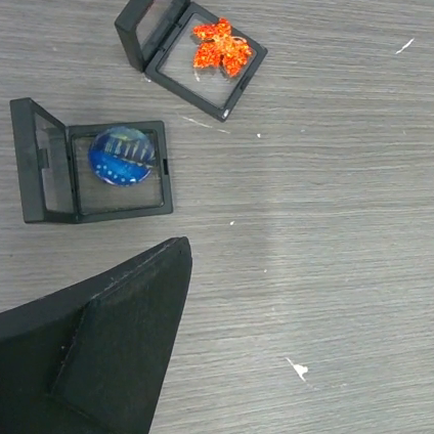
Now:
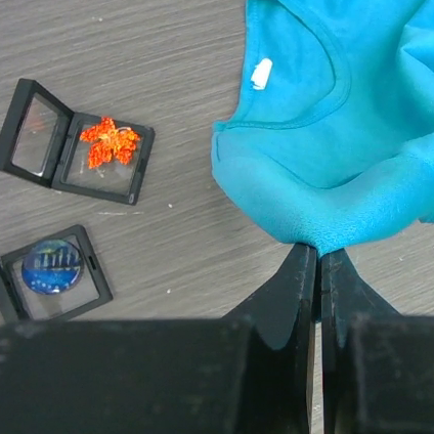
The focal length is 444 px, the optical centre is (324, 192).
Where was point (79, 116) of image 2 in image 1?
[195, 7]
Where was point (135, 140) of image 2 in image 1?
[247, 55]
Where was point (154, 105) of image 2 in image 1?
[271, 27]
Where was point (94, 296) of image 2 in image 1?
[154, 202]
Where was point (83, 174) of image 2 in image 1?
[179, 70]
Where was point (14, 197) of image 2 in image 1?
[98, 67]
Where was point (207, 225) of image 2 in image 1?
[289, 169]
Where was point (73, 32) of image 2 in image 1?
out of view
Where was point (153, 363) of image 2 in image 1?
on the gripper
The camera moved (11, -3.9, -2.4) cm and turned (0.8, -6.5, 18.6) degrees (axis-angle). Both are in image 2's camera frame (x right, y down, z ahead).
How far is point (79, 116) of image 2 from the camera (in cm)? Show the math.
Match in image 1: (195, 7)
Lens distortion: small
Without the rotation = (195, 7) rotated by (-0.8, 6.5, -18.6) degrees = (199, 61)
Parallax in x = 199 - 79 = 120 px
Pixels from centre = 199 - 324 = -125 px
Depth = (focal length * move right - pixels from centre * move ahead) / parallax = (444 * 11 - (-125) * (-2.4)) / 120 = (4884 - 300) / 120 = 4584 / 120 = 38.2 cm
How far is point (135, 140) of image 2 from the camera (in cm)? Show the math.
Match in image 1: (247, 55)
Lens distortion: small
Without the rotation = (247, 55) rotated by (-0.8, 6.5, -18.6) degrees = (260, 87)
Parallax in x = 260 - 135 = 125 px
Pixels from centre = 260 - 324 = -64 px
Depth = (focal length * move right - pixels from centre * move ahead) / parallax = (444 * 11 - (-64) * (-2.4)) / 125 = (4884 - 153.6) / 125 = 4730.4 / 125 = 37.8 cm
